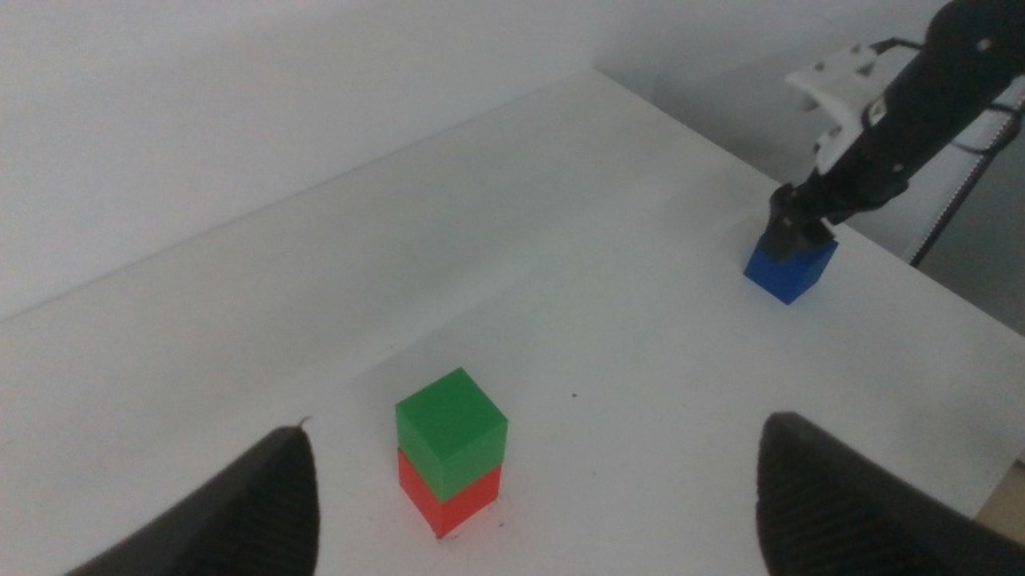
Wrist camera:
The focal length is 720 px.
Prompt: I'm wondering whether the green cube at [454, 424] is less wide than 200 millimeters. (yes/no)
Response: Yes.

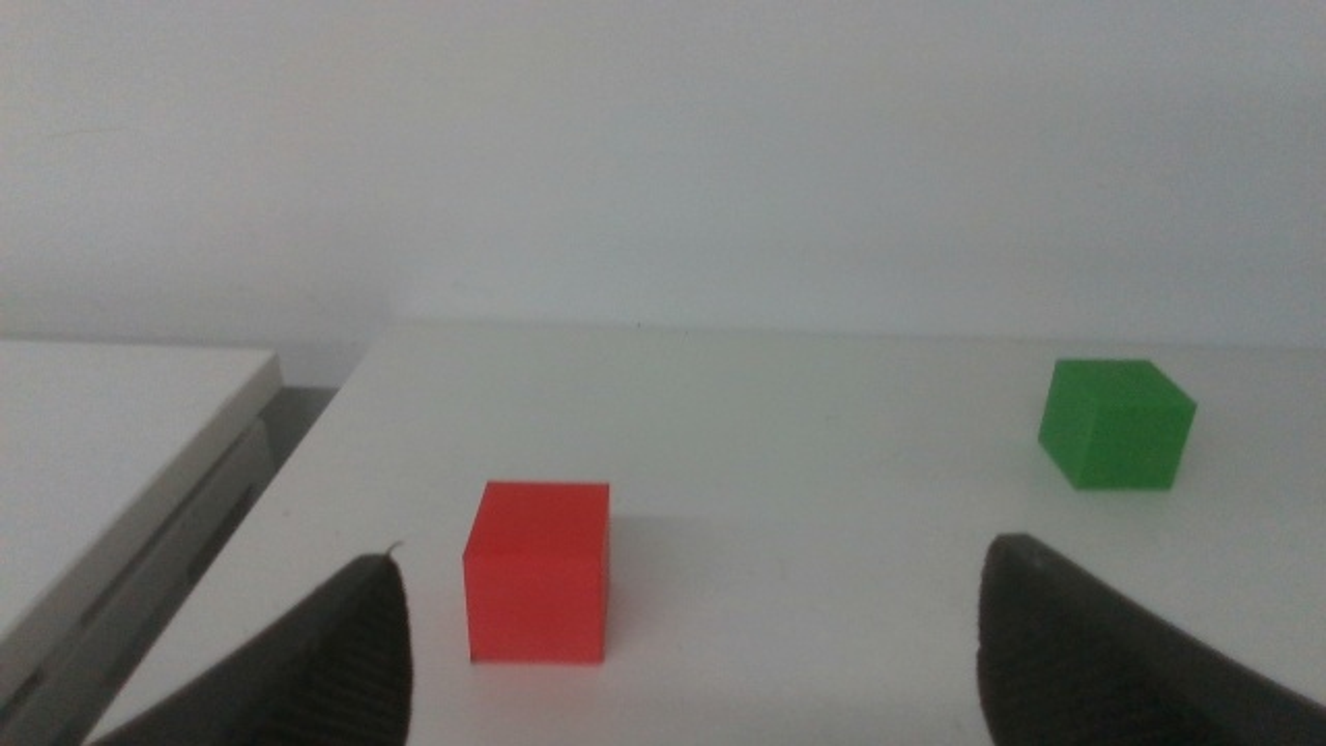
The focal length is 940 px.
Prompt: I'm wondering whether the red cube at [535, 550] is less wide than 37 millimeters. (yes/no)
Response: No.

